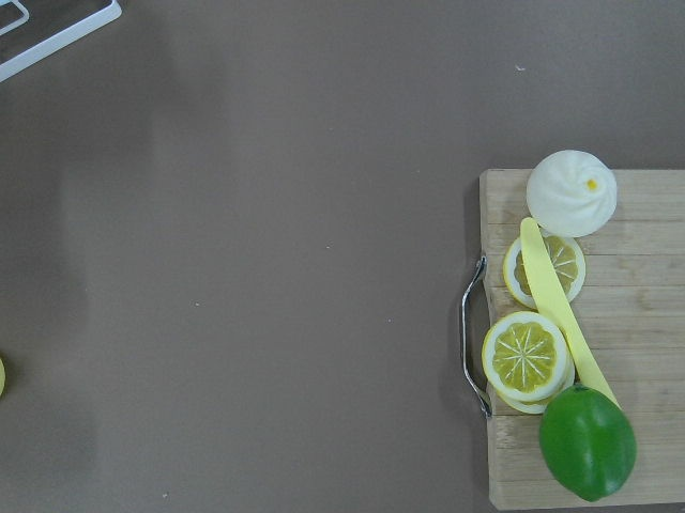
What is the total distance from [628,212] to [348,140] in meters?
0.208

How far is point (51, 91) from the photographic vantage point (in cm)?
35.7

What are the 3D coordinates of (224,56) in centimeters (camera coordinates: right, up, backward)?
(-8.7, 15.0, -36.5)

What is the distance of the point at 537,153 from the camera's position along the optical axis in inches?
14.64

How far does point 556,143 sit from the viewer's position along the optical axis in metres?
0.373

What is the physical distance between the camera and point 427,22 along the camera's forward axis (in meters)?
0.375

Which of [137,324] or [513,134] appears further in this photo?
[513,134]

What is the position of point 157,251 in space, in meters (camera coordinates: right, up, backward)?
(-0.131, 0.006, -0.352)

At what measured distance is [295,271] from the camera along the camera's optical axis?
35.6cm

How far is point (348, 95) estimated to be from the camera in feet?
1.207

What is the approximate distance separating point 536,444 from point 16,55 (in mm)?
460

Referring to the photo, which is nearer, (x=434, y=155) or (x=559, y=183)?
(x=559, y=183)

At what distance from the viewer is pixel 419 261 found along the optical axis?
361mm

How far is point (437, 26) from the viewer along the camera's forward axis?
375 millimetres

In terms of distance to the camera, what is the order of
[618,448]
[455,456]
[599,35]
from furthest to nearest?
[599,35] → [455,456] → [618,448]

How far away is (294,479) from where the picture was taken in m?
0.345

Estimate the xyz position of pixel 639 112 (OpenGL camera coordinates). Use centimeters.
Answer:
(22.6, 11.2, -37.9)

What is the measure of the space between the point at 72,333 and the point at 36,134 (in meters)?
0.145

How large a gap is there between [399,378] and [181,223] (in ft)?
0.625

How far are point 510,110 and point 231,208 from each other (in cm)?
21.9

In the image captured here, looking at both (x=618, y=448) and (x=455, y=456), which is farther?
(x=455, y=456)

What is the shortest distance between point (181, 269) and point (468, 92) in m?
0.247

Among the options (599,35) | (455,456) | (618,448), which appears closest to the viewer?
(618,448)
